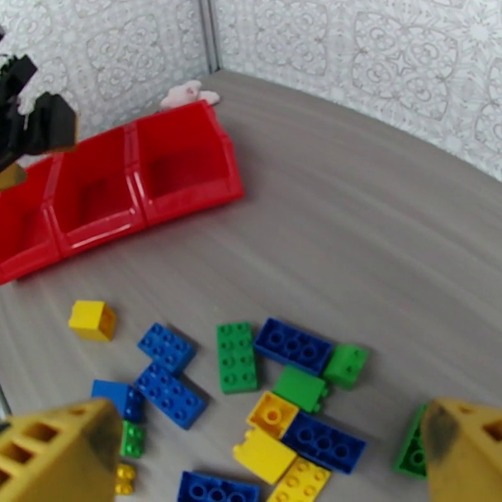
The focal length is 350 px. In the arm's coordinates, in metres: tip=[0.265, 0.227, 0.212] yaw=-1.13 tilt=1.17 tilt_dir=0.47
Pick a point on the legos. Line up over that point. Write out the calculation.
Legos: pixel (236, 354)
Spot straight below the gripper: (296, 466)
Gap right in the picture ≈ -0.051 m
Gap up in the picture ≈ 0.101 m
Picture right, in the arm's axes = (cos(yaw), sin(yaw)) = (cos(-1.13), sin(-1.13)) = (0.427, -0.904)
Picture up, in the arm's axes = (-sin(yaw), cos(yaw)) = (0.904, 0.427)
Move = gap right · picture right + gap up · picture up = -0.051 · (0.427, -0.904) + 0.101 · (0.904, 0.427) = (0.070, 0.089) m
New position = tip + move = (0.265, 0.227) + (0.070, 0.089) = (0.335, 0.316) m
Distance to move = √(0.070² + 0.089²) = 0.113 m
Lined up to begin with (within 0.02 m)? 0.113 ≥ 0.02, so no
